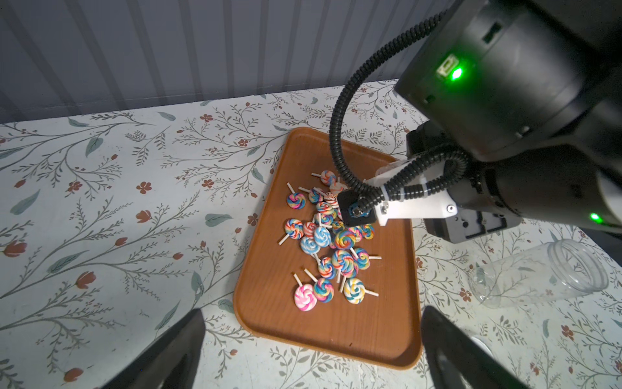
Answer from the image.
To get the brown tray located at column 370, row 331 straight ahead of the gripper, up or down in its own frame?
down
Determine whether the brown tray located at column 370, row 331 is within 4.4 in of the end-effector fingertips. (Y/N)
N
